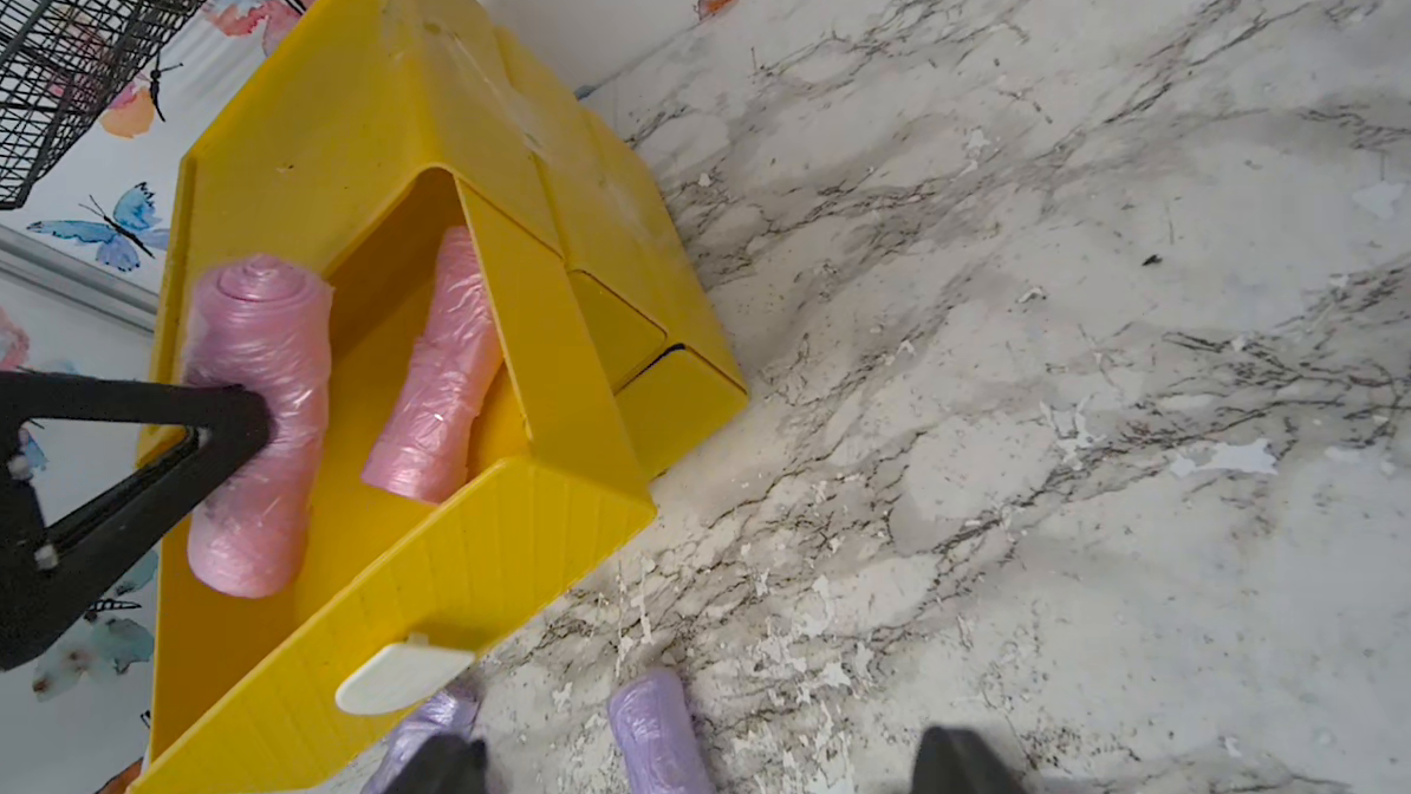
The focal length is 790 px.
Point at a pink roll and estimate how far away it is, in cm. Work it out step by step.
Pixel: (258, 304)
Edge pixels: (241, 595), (264, 256)
Apparent span = sqrt((264 - 241)^2 + (595 - 256)^2) = 340 px
Actual span ≈ 10.6 cm
Distance = focal length * actual span / apparent span = 790 * 10.6 / 340 = 24.6 cm
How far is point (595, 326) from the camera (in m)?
0.353
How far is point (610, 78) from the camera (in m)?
0.648
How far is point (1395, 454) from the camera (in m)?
0.274
